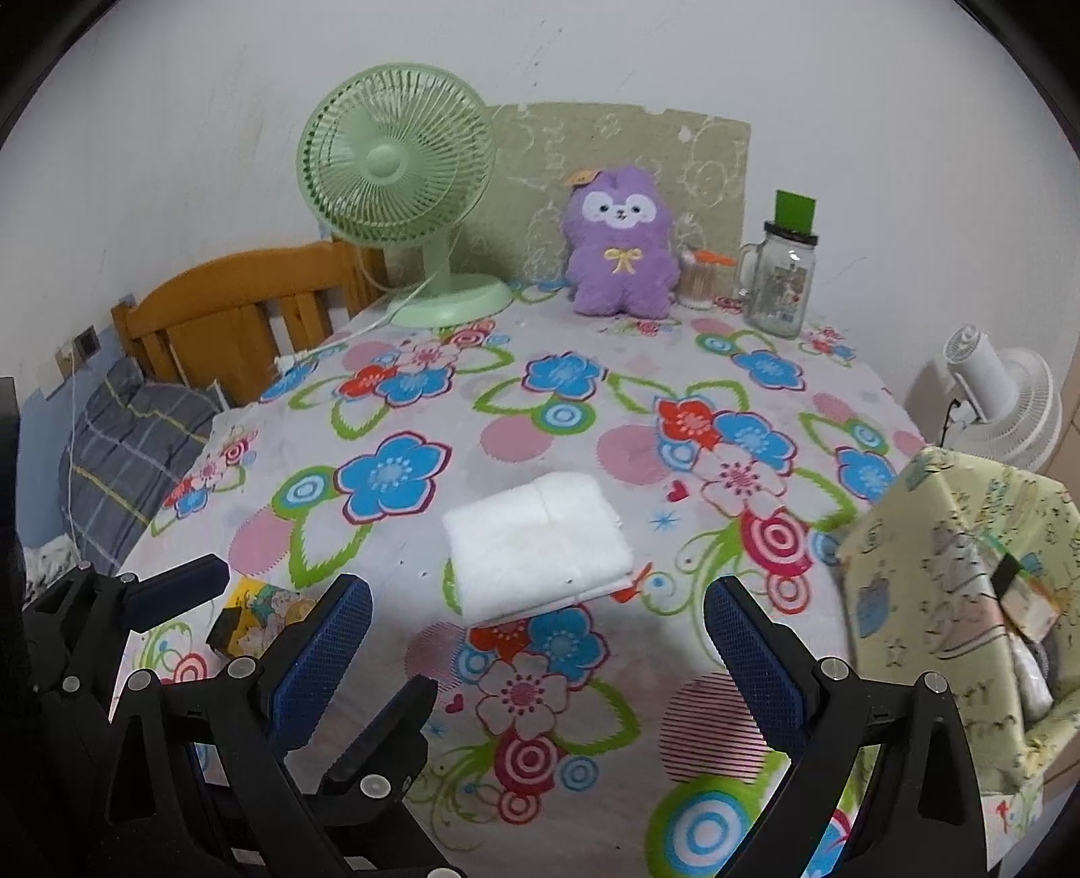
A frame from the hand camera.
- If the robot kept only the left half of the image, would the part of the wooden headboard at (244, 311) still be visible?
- yes
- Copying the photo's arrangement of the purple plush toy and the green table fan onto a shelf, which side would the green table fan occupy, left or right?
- left
